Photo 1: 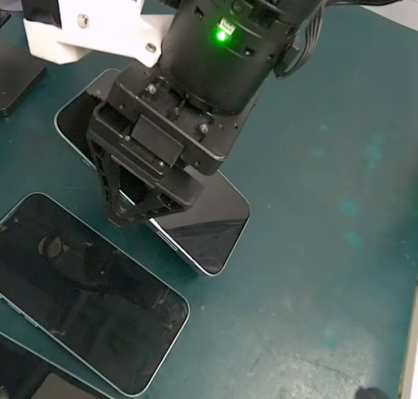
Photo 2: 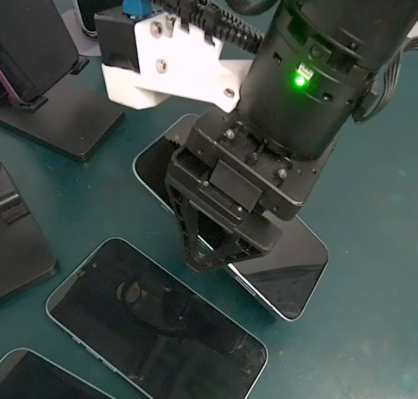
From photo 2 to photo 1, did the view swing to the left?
no

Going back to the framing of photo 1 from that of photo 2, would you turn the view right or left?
right

